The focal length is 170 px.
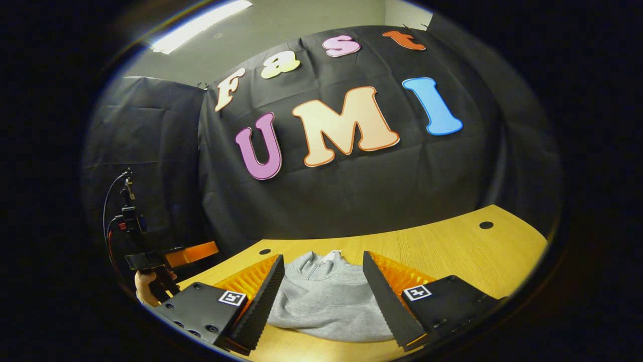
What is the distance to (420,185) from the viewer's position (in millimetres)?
517

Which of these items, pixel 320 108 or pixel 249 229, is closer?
pixel 320 108

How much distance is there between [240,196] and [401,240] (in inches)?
31.85

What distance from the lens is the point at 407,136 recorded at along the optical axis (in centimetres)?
50.8

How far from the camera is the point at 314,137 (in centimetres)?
62.1

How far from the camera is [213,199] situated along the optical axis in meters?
0.853

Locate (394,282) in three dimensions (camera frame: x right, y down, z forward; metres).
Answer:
(0.050, 0.077, 0.085)

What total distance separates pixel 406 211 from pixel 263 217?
26.27 inches

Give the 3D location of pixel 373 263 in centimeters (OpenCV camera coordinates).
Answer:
(4.5, 7.8, 12.1)

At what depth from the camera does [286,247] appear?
676mm

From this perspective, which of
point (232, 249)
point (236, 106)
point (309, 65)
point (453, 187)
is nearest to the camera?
point (453, 187)

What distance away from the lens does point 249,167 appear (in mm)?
750

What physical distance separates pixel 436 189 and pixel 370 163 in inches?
11.22

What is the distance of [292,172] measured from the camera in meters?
0.683

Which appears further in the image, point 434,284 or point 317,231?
point 317,231

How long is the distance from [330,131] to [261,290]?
24.16 inches

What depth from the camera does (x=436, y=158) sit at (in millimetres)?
478

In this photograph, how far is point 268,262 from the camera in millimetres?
126

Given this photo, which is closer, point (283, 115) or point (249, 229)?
point (283, 115)

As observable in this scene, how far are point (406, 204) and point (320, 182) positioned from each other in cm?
35.3

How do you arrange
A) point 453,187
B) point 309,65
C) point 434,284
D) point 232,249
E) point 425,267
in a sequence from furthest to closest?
point 232,249 → point 309,65 → point 453,187 → point 425,267 → point 434,284

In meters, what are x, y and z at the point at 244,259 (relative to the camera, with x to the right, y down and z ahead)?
(-0.349, 0.380, 0.593)

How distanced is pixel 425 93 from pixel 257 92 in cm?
80.6
